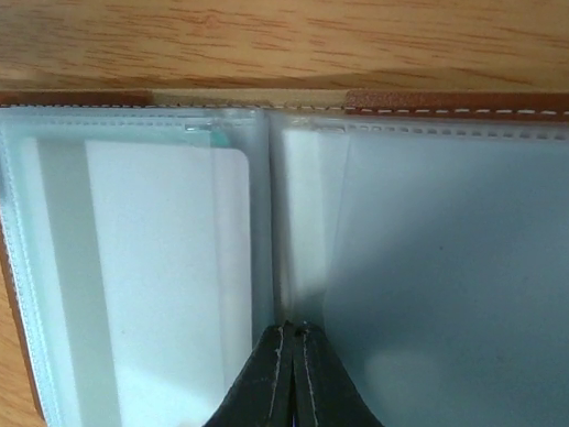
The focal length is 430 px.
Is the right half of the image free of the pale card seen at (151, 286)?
yes
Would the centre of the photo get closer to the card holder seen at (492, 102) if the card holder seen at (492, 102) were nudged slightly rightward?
no
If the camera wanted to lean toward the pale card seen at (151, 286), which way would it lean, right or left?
left
